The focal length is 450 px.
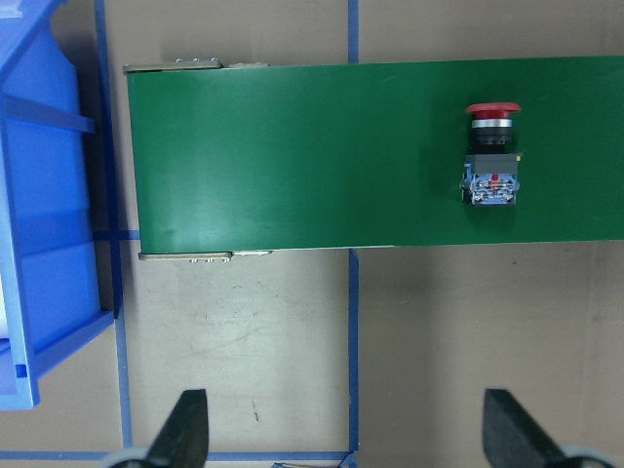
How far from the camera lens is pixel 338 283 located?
458 mm

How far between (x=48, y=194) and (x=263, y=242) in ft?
0.600

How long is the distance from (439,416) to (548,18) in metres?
0.408

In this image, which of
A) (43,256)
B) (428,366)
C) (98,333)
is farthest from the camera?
(428,366)

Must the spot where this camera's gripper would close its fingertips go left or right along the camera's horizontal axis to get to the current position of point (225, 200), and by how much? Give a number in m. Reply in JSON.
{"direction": "left", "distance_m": 0.087}

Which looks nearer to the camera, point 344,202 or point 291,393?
point 344,202

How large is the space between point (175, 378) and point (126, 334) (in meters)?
0.068

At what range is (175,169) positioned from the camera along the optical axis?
1.237 ft

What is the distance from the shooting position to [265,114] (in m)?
0.371

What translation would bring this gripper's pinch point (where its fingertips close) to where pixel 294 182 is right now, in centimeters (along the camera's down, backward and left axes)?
(-10.2, -21.7, 2.9)

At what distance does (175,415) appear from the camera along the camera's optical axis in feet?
0.415

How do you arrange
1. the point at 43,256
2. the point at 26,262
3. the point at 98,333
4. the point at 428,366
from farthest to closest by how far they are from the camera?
the point at 428,366, the point at 98,333, the point at 43,256, the point at 26,262

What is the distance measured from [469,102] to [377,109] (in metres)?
0.075

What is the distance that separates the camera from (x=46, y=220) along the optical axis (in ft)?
1.218

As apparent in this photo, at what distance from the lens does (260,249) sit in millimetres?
383

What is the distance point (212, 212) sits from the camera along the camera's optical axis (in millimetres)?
381

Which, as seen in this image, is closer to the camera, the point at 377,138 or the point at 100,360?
the point at 377,138

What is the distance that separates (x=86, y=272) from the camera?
435mm

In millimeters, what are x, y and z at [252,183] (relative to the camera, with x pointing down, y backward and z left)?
(-44, -378, 52)

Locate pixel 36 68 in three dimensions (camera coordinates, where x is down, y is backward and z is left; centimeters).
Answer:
(-13.3, -35.8, 22.1)

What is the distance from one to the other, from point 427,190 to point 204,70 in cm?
20.8

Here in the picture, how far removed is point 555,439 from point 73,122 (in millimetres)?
568

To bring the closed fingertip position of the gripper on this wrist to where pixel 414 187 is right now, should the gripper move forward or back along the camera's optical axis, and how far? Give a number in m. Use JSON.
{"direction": "forward", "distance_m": 0.216}

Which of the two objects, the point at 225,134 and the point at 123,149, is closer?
the point at 225,134

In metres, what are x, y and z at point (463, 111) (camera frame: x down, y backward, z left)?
(-0.102, -0.369, -0.122)

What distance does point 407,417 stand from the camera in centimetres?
47.5

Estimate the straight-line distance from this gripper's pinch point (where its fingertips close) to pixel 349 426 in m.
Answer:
0.348
